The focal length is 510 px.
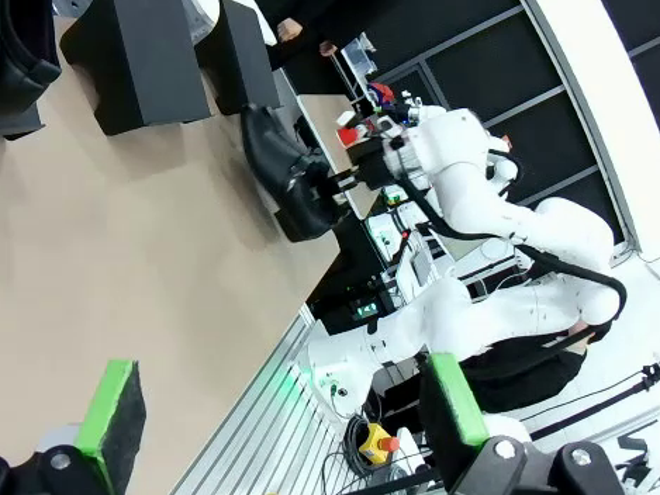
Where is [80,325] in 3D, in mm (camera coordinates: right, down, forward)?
(-243, 79, 457)

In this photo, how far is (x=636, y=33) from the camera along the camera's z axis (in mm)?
3544

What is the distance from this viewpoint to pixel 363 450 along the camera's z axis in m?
1.17

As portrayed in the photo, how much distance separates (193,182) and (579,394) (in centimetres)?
288.0

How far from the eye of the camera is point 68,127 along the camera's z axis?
1.799 feet

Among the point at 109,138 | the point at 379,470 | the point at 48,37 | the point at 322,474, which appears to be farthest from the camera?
the point at 379,470

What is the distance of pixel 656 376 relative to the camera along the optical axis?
73.6 centimetres

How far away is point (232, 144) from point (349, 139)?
4.817 ft

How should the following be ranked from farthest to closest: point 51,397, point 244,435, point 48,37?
point 244,435
point 51,397
point 48,37

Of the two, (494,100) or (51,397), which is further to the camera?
(494,100)

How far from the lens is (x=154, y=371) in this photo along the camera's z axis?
0.53 meters

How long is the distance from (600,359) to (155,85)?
326.0 centimetres

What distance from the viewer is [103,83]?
597 mm

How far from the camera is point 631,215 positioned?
12.675 ft

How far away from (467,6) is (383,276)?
305.2cm

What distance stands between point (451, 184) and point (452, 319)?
32.0 cm

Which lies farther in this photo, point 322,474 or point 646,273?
point 646,273

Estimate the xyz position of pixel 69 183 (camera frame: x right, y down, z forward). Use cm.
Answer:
(-29.1, -7.1, 51.8)

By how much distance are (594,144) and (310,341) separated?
3847 mm

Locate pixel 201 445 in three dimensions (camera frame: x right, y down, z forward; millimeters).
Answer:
(-143, 229, 544)

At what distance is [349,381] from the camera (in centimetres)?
114.6

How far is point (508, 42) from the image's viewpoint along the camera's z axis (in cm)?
406.8

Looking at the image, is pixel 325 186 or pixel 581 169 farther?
pixel 581 169
